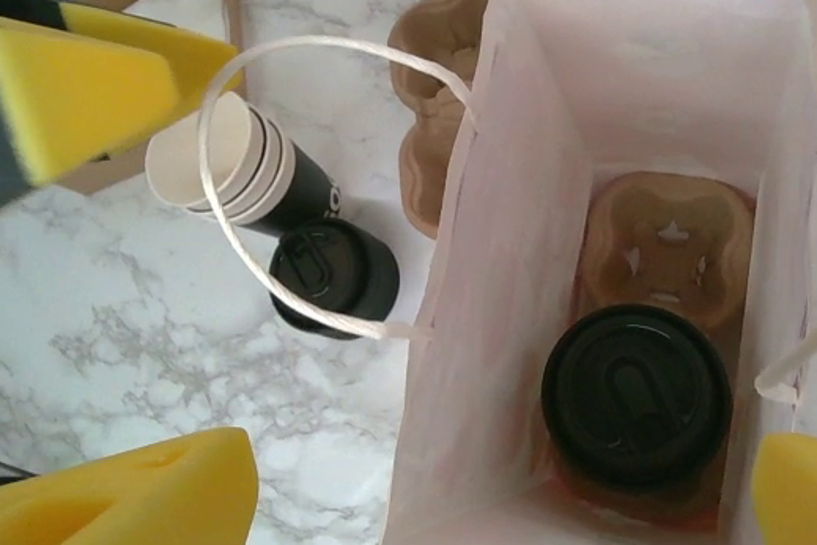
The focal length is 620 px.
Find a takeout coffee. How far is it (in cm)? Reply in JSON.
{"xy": [635, 394], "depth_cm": 28.5}
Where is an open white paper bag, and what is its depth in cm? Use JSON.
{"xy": [517, 314], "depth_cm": 30.4}
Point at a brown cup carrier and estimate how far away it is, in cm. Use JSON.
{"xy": [672, 226], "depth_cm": 43.9}
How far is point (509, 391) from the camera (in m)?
0.300
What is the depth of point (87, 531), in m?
0.063
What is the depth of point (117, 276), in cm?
59.6
